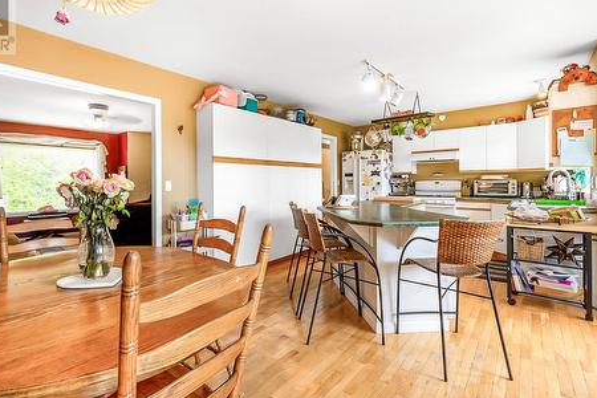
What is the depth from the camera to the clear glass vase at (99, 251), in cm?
127.8
